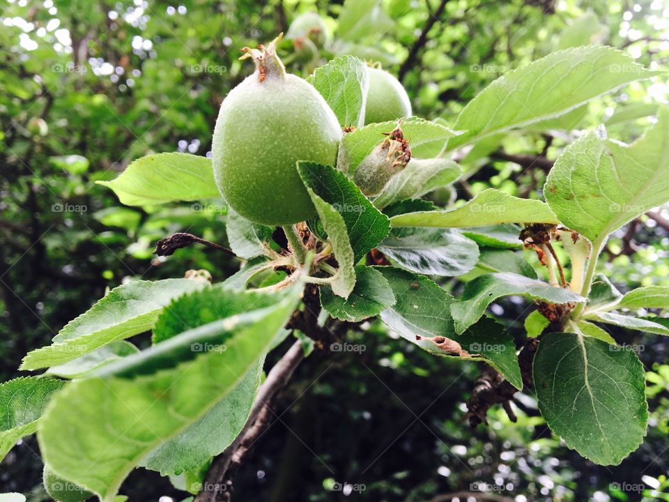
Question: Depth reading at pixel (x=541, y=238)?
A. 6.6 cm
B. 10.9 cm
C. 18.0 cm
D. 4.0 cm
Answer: C

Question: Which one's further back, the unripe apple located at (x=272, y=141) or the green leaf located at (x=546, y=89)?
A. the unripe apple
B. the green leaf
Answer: B

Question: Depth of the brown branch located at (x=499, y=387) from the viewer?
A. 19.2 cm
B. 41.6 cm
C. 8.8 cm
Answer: A

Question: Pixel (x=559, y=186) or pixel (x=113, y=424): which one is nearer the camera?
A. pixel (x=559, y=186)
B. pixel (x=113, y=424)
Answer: B

